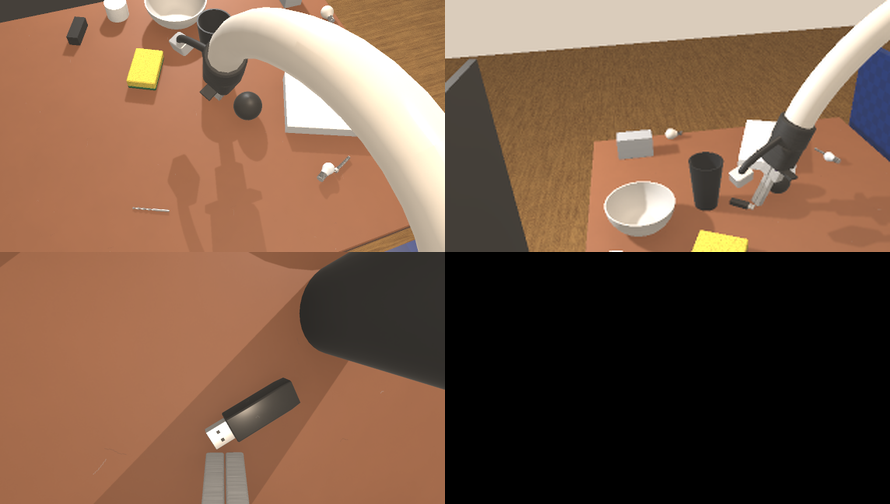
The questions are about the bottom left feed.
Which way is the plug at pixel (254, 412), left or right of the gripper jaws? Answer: Right
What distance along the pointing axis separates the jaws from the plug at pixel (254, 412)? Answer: 0.005 metres
